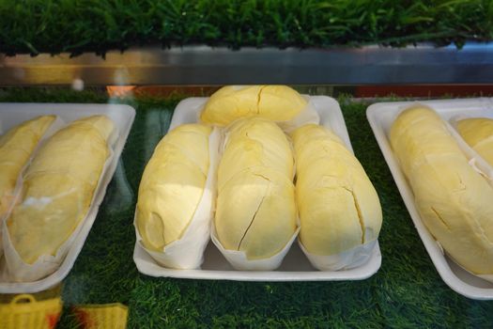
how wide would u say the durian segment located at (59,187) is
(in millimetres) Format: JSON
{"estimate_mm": 67}
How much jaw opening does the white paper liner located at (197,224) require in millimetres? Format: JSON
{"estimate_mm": 67}
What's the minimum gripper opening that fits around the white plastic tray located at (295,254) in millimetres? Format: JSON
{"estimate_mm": 224}
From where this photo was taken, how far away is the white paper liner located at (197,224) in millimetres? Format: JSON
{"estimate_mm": 596}
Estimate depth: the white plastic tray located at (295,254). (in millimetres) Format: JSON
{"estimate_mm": 623}
